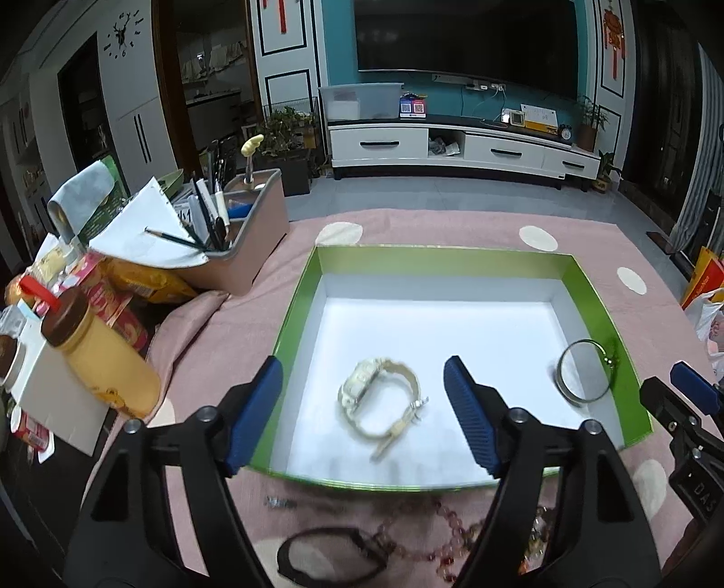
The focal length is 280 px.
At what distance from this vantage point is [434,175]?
168.7 centimetres

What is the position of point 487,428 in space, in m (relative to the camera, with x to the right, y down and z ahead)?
(0.037, 0.042, 0.069)

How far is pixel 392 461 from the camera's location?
0.587ft

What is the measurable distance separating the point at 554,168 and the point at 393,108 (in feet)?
3.970

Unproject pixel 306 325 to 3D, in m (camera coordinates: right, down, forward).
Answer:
(-0.049, 0.034, 0.241)

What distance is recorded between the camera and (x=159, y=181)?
37.4 cm

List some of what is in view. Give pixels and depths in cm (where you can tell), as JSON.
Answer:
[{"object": "metal bangle", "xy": [584, 376]}, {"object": "green box", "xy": [297, 303], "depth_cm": 21.8}, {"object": "small ring", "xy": [279, 502]}, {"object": "cream watch", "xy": [378, 399], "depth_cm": 22.0}, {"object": "yellow bottle", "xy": [102, 353]}, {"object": "white container", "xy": [50, 403]}]

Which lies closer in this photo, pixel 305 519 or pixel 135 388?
pixel 305 519

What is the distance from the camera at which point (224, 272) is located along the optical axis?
299mm

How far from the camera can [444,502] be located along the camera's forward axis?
15.1 cm

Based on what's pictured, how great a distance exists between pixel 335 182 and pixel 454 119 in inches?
36.01

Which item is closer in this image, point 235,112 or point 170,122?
point 170,122

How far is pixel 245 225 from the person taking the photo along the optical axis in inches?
12.15

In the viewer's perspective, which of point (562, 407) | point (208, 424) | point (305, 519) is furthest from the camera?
point (562, 407)

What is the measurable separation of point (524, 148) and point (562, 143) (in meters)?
0.351

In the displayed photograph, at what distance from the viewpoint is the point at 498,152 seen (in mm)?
1494

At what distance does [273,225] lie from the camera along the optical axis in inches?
15.08

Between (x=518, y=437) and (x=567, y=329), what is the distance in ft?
0.826
